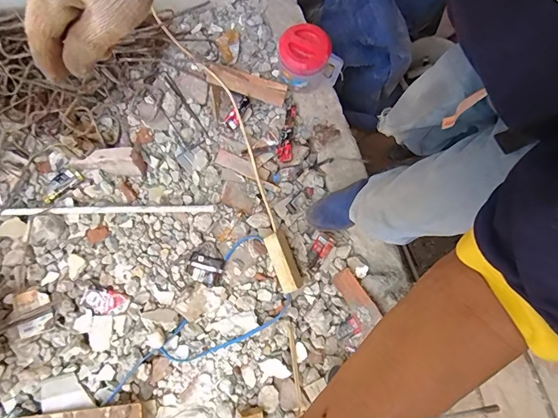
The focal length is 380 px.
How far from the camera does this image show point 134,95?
109.8cm

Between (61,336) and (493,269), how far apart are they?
1038mm

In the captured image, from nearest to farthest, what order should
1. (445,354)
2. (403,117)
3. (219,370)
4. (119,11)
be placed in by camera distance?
1. (445,354)
2. (119,11)
3. (403,117)
4. (219,370)

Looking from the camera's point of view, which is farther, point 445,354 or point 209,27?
point 209,27

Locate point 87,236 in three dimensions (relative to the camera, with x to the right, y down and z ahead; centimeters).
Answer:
(-52.6, 7.7, 103.1)

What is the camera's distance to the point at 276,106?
1.12m

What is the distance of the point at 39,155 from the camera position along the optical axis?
1046 mm

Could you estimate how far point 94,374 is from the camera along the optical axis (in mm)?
945

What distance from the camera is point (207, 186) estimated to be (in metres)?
1.07

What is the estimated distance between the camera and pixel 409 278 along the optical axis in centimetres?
104.6

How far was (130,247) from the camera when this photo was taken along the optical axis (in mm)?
1021

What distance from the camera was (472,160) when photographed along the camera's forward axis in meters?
0.49

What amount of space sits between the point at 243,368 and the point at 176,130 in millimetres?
690

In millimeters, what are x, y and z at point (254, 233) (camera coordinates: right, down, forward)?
(-70, 67, 1052)

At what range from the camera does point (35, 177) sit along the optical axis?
1.06m

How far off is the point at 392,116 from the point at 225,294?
1.999ft

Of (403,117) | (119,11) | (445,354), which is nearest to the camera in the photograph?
(445,354)

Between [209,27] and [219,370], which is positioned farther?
[209,27]

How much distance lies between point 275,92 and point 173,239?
20.27 inches

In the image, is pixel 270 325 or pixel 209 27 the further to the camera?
pixel 209 27

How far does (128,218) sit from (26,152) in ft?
1.10

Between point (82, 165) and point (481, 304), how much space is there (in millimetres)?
1082

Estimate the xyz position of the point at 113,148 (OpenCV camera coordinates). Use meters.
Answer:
(-0.459, -0.167, 1.041)
